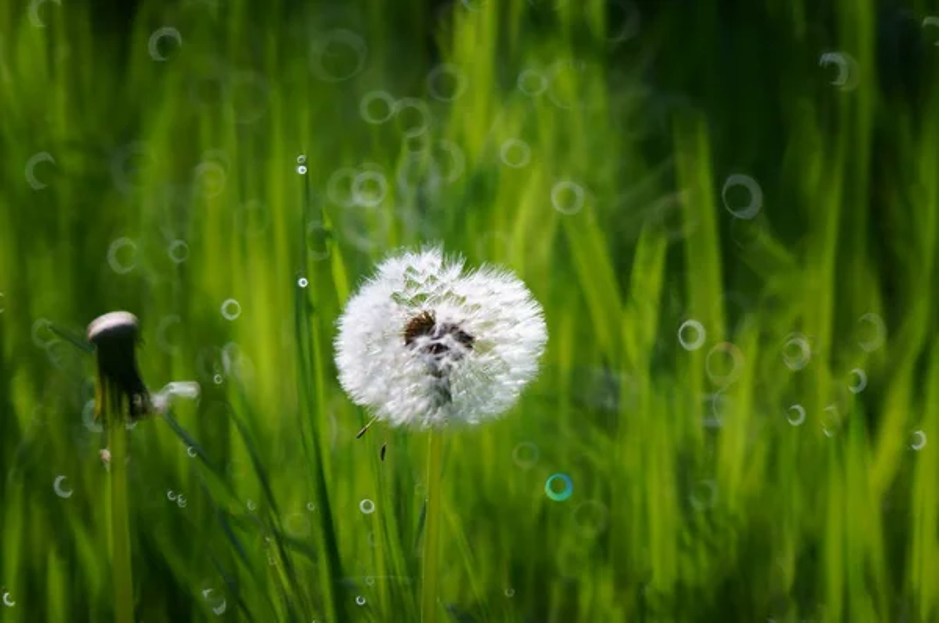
- 3 cm wide hole, the white dandelion puff near (438, 342) pass or not
Answer yes or no.
- no
